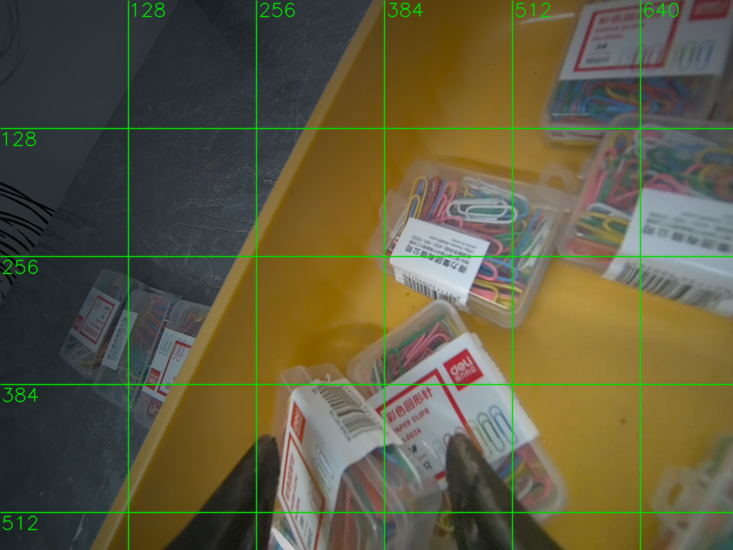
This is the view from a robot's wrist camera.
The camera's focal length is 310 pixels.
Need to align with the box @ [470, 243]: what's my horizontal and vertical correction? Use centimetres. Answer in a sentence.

Getting the TCP in line with the box @ [470, 243] takes 4.1 centimeters to the right and 4.4 centimeters up.

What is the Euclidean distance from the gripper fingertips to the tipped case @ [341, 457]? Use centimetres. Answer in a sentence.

The distance from the fingertips to the tipped case @ [341, 457] is 0.8 centimeters.

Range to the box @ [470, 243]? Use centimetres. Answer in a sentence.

The box @ [470, 243] lies at roughly 12.0 centimeters from the camera.

